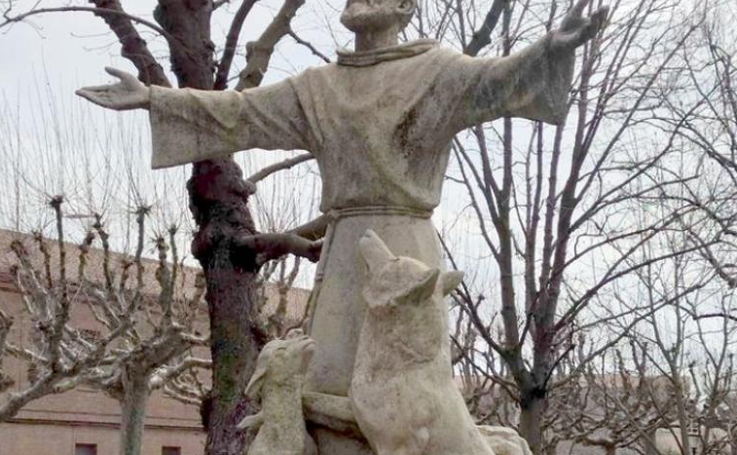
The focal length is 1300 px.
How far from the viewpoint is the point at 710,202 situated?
16.2m

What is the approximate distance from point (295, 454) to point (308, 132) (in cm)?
138

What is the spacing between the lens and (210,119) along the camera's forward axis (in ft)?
18.1

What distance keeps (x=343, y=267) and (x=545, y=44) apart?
1.19 m

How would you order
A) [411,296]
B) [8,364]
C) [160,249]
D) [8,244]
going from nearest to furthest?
[411,296], [160,249], [8,244], [8,364]

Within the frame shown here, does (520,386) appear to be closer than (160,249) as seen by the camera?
Yes

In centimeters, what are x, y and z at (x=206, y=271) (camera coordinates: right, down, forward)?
(-142, 38, 1141)

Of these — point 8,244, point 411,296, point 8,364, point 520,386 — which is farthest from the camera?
point 8,364

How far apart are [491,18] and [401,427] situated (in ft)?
28.6

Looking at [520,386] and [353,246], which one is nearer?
[353,246]

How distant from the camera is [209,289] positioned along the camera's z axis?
11359 mm

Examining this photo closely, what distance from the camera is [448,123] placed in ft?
17.4

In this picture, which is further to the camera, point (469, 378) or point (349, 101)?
point (469, 378)

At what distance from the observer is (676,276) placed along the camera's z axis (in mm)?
19630

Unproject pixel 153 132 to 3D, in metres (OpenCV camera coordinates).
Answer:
(-0.91, -0.40, 5.56)

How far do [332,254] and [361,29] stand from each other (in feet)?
3.23

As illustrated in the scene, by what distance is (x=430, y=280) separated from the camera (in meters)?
4.84

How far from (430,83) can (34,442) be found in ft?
115

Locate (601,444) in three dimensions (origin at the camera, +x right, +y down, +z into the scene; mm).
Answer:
(6441, 6006, 35728)

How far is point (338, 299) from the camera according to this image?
17.1 feet

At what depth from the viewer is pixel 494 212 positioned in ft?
48.1

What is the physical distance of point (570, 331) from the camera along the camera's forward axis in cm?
1583

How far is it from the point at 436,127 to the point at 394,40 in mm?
499
